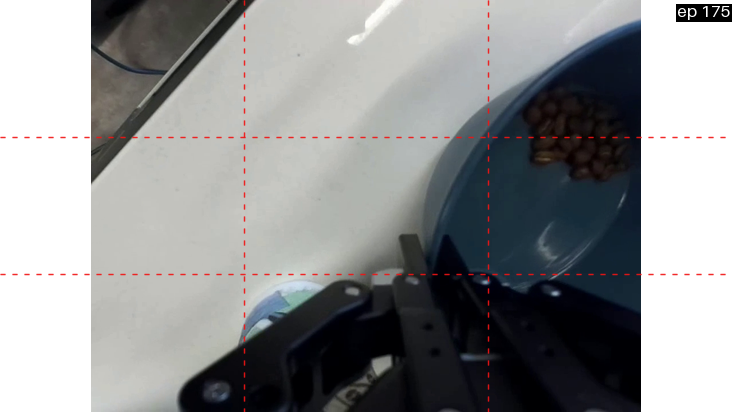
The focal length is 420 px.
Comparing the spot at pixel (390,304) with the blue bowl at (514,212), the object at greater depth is the blue bowl at (514,212).
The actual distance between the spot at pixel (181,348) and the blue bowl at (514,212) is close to 20.4 cm.
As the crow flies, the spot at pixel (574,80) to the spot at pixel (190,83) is 17.3 cm.
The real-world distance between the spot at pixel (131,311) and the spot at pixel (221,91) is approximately 12.9 cm.
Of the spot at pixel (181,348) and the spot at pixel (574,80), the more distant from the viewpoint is the spot at pixel (181,348).
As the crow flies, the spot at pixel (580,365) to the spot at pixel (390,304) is 5.2 cm.
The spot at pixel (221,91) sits 18.4 cm from the camera.
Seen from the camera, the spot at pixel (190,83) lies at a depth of 17.9 cm.
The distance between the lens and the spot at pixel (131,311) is 22.1 cm.
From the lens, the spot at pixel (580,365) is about 8.5 cm away.
